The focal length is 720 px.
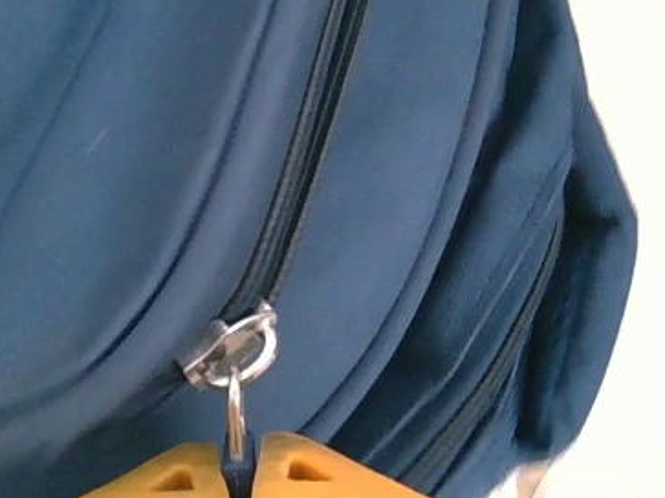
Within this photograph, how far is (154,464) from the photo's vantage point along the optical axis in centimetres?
8.2

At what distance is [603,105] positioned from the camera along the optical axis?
0.270 meters

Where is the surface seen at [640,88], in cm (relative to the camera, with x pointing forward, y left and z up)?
(27.9, -11.3, 6.0)

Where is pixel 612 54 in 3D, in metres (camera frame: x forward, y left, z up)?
(0.279, -0.104, 0.073)

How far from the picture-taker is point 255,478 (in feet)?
0.261

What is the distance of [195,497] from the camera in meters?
0.075

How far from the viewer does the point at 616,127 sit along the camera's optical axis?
26.9 cm

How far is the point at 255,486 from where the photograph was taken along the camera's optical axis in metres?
0.078

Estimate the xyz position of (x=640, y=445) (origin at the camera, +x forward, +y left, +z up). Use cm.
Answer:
(23.3, -9.2, -5.9)

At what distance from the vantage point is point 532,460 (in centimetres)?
21.2

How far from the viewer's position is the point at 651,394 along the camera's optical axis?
24.0cm

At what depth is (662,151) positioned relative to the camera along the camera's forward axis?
27.3cm
